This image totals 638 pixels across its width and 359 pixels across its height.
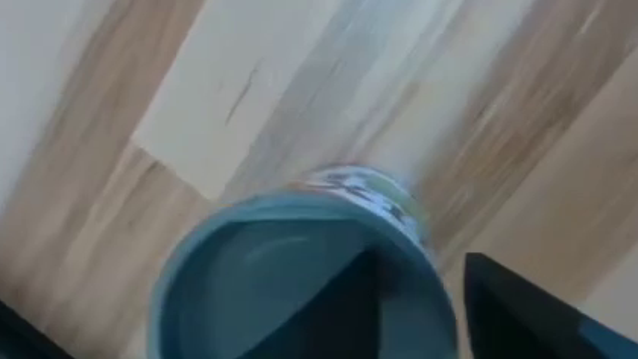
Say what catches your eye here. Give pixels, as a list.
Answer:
- can (303, 298)

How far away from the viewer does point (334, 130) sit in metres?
0.183

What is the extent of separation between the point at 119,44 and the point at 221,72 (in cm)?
4.3

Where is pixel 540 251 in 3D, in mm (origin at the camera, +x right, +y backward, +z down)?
(80, -170, 26)

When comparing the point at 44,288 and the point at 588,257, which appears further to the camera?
the point at 44,288

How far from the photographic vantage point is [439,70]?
0.554 feet

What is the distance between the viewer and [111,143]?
0.211m

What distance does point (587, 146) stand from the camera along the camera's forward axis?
0.523ft

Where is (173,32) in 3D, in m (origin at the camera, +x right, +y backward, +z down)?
(-0.054, -0.194, -0.055)

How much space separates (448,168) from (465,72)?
3.4 cm

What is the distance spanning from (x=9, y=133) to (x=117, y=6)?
7.5 cm

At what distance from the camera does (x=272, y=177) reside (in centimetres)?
19.4

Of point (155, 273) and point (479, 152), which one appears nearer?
point (479, 152)

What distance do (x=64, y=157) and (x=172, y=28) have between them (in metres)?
0.074

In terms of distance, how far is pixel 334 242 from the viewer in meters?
0.103

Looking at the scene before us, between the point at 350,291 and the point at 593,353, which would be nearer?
the point at 593,353

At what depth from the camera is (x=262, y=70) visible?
0.187 meters

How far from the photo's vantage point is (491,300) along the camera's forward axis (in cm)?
8.2
